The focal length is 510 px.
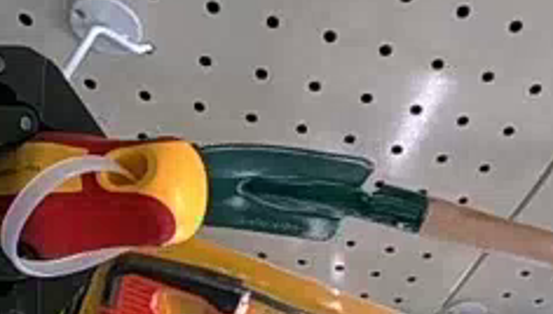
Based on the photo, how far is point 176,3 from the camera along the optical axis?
25.0 cm

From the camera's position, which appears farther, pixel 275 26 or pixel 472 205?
pixel 472 205

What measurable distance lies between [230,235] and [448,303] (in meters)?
0.189

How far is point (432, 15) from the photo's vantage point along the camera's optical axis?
245 mm

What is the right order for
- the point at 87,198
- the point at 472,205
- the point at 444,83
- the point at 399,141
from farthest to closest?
the point at 472,205
the point at 399,141
the point at 444,83
the point at 87,198

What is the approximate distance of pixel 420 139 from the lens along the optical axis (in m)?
0.292

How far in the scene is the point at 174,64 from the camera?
0.271 metres

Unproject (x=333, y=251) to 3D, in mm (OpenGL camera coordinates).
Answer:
(42, -69, -362)

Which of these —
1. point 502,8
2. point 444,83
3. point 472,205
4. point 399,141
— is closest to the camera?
point 502,8

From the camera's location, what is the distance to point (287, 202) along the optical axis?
0.690 feet

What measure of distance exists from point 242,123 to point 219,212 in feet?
0.289

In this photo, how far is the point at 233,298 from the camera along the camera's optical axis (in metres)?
0.274

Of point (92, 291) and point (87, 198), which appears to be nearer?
point (87, 198)

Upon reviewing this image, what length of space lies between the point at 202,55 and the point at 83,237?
0.161 meters

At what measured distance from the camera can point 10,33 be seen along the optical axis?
0.265 meters

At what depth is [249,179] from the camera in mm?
201

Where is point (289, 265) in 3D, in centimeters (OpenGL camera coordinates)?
(1.0, -8.2, -37.5)

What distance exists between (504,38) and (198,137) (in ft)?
0.570

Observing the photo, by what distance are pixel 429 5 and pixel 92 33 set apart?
15.9cm

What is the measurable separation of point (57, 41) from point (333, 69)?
140 mm

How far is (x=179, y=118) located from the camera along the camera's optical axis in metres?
0.292

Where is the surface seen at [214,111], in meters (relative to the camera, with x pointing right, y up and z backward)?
(-0.034, 0.025, -0.288)

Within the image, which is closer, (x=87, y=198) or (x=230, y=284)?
(x=87, y=198)
